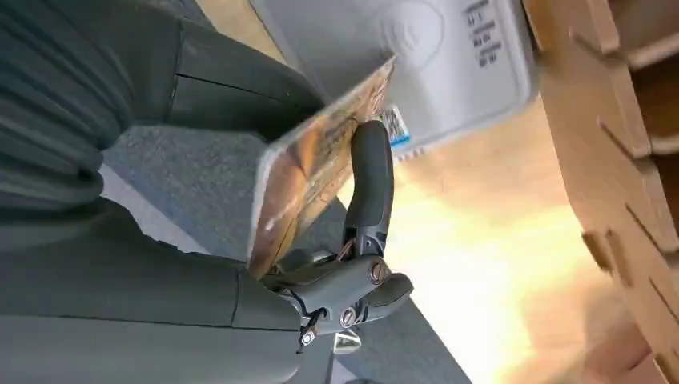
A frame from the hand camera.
Assess if the spot at (502, 289) is at a larger distance from the camera than the spot at (307, 54).
a: No b: Yes
b
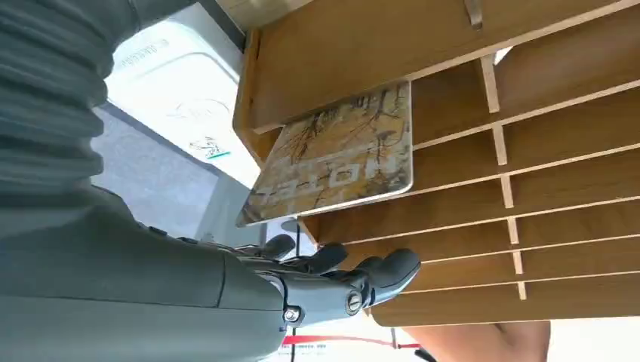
Assess if the card seen at (336, 154) is at a larger distance from the camera than the spot at (414, 202).
a: No b: Yes
a
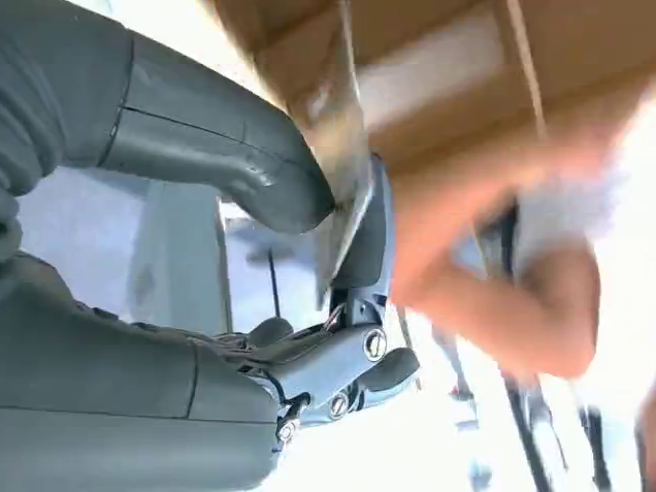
Assess if the spot at (608, 57) is at a larger distance from the camera than the spot at (404, 186).
a: Yes b: No
b
